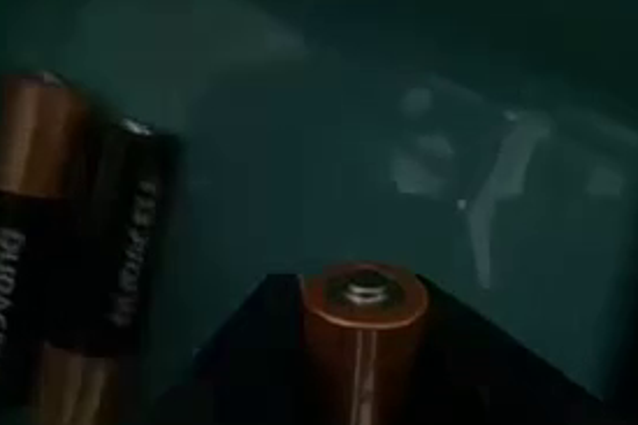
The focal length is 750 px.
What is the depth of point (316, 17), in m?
0.116
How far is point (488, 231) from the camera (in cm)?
11.8
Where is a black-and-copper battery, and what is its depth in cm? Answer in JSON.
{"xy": [22, 196], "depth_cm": 10.5}
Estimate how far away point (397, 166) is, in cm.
11.8
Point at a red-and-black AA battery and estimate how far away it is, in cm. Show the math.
Location: (98, 312)
Edges: (71, 284), (150, 301)
Apparent size = sqrt((150 - 71)^2 + (301 - 284)^2) = 81 px
True size ≈ 1.2 cm
Depth = focal length * true size / apparent size = 750 * 1.2 / 81 = 11.1 cm
